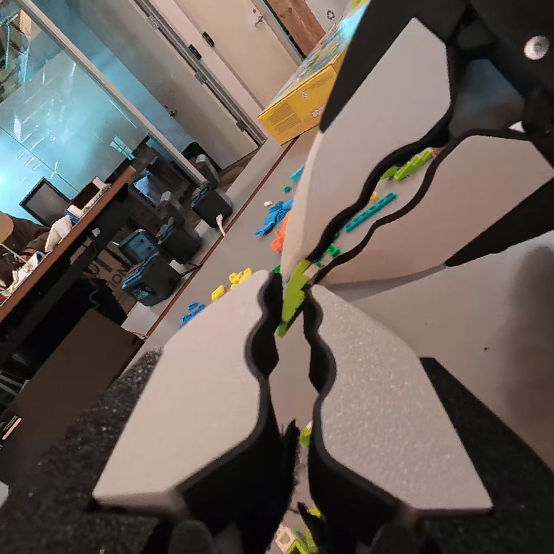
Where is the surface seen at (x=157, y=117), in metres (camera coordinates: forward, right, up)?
(4.953, -1.397, 1.828)

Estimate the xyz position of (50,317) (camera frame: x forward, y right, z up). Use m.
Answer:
(1.715, -0.960, -0.183)

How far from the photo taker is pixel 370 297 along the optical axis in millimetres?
254

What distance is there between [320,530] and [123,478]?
0.13 meters

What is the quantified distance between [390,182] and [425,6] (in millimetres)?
230

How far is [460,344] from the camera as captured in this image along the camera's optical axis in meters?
0.18

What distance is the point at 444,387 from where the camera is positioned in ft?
0.27

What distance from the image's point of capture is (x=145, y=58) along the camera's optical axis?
4.62 meters

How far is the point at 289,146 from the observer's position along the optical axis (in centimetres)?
69.8

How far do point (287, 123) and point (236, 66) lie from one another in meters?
4.55

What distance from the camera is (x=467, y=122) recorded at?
0.15 m

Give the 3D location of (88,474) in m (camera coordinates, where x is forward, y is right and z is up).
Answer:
(0.065, -0.032, -0.034)

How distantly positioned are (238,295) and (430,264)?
0.216 ft

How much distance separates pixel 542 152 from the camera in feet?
0.40

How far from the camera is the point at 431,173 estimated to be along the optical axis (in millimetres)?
130

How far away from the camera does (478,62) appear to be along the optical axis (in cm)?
13.4
